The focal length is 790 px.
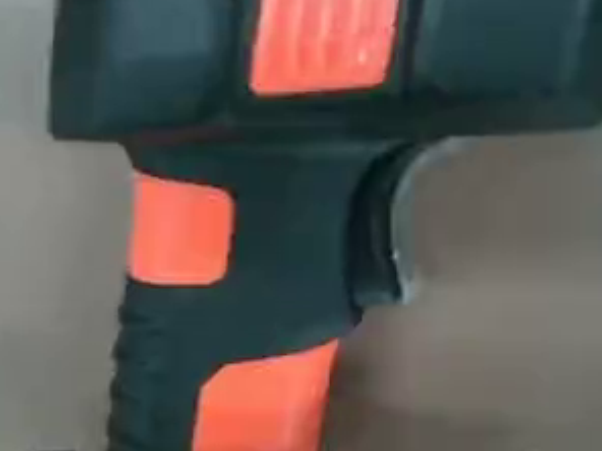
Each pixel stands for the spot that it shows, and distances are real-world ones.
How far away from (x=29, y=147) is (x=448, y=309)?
108 millimetres

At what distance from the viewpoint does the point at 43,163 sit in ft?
0.628

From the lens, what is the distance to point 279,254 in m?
0.144

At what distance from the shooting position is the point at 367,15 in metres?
0.115

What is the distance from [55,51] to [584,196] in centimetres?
12.1

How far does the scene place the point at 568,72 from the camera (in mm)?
110

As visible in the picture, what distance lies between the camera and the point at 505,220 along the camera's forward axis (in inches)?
7.31

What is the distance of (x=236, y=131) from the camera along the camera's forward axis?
0.127 m

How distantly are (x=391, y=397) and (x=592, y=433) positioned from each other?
0.052 m

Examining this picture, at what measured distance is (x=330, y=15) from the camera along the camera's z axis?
0.381 ft

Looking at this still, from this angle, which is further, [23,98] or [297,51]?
[23,98]

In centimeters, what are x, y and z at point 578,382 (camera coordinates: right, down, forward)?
(6.9, 3.9, 19.2)

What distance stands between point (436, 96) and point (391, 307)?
8.6cm

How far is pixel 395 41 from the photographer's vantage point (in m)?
0.115

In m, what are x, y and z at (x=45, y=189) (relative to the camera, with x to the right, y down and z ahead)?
(-0.061, -0.009, 0.193)

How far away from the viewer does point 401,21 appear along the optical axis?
114mm

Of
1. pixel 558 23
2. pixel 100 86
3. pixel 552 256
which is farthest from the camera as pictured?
pixel 552 256

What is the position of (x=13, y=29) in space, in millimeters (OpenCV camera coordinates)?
(-66, -45, 186)

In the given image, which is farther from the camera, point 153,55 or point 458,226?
point 458,226

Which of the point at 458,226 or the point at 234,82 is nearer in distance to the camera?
the point at 234,82

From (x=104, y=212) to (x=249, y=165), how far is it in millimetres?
67

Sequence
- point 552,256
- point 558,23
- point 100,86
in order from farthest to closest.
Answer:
point 552,256, point 100,86, point 558,23

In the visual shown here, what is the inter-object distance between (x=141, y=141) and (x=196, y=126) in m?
0.012
